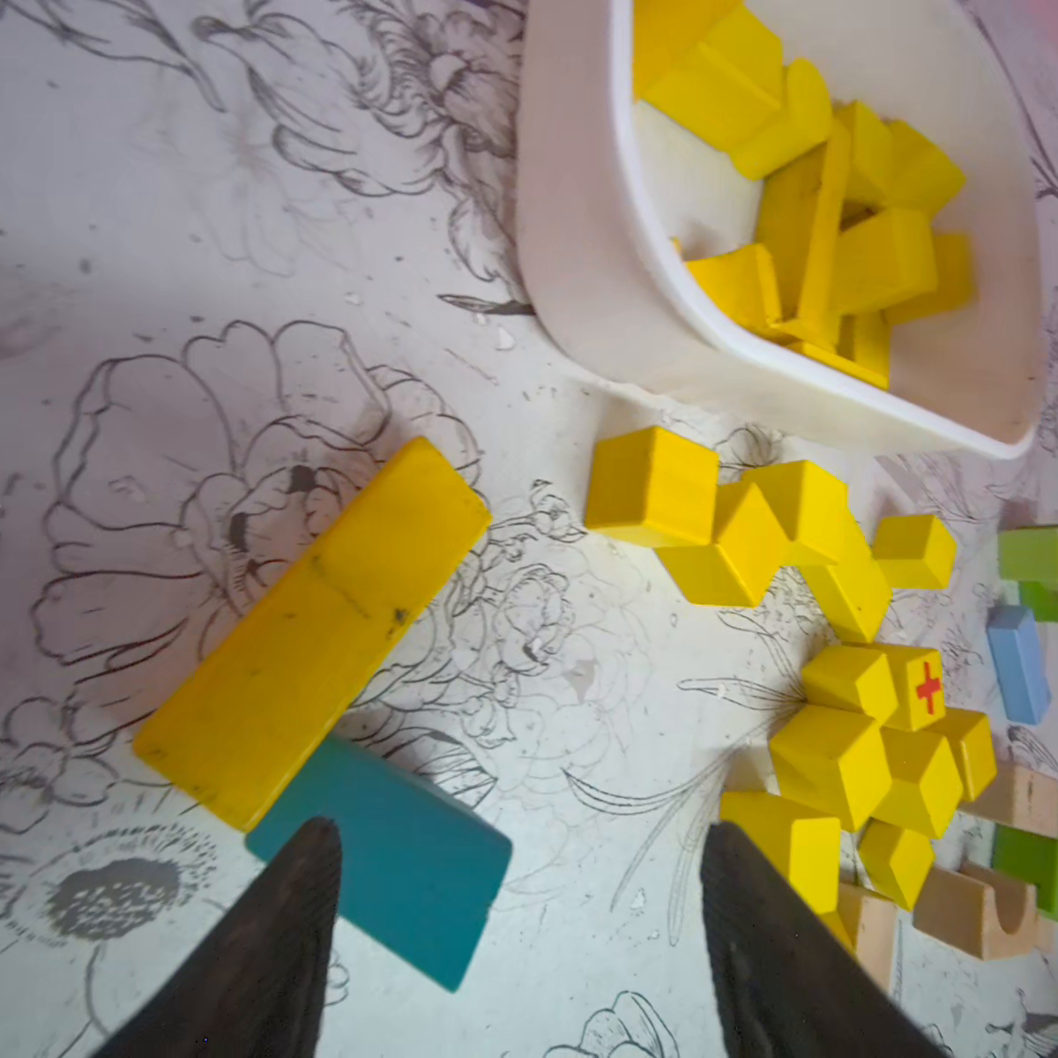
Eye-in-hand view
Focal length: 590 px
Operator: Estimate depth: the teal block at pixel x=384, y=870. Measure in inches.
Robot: 5.3 inches.
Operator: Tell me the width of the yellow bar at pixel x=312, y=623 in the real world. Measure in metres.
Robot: 0.031 metres.
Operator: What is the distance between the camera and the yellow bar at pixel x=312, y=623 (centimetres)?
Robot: 13.8 centimetres.
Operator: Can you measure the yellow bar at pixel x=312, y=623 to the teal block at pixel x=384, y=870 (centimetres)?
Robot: 5.5 centimetres.
